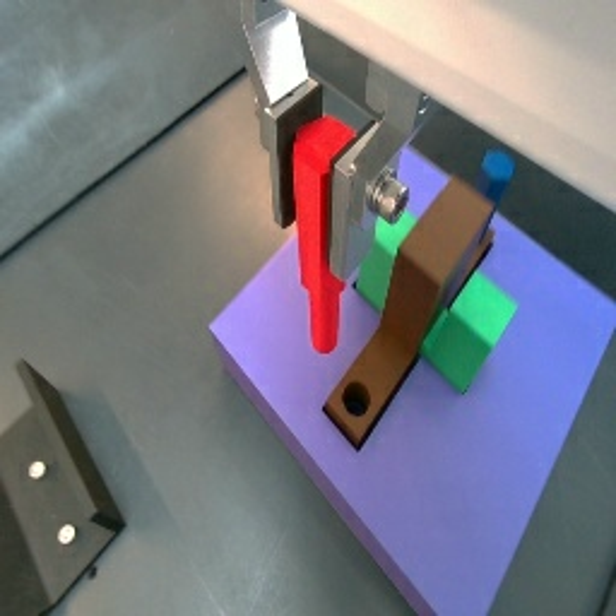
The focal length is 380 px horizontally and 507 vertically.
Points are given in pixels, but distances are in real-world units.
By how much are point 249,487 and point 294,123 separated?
23.1 cm

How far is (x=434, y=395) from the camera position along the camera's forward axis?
26.7 centimetres

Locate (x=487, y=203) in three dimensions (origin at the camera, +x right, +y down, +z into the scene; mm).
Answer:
(115, -48, 231)

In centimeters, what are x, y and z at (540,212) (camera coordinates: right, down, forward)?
(23.8, -7.1, 37.1)

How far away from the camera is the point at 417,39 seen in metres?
0.07

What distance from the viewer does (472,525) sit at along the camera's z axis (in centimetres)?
23.2

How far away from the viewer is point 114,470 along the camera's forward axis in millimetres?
305

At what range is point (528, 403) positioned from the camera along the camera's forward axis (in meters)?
0.26

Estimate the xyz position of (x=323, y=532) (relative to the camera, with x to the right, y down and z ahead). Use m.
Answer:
(0.017, 0.128, 0.283)

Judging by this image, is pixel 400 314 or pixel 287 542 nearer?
pixel 400 314

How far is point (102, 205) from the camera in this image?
42.0cm

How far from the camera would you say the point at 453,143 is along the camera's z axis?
0.41m

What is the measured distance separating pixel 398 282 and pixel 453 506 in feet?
0.37

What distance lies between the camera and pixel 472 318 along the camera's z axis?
22.8cm

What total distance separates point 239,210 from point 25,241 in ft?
0.76

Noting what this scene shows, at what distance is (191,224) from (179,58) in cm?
18.0

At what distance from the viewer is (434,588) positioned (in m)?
0.22

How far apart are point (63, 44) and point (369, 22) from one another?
18.26 inches

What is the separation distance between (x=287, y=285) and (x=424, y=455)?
141 mm

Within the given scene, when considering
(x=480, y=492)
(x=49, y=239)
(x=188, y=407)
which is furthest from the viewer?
(x=49, y=239)

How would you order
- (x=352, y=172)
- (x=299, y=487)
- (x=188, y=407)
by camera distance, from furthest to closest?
(x=188, y=407)
(x=299, y=487)
(x=352, y=172)

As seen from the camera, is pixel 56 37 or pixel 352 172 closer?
pixel 352 172
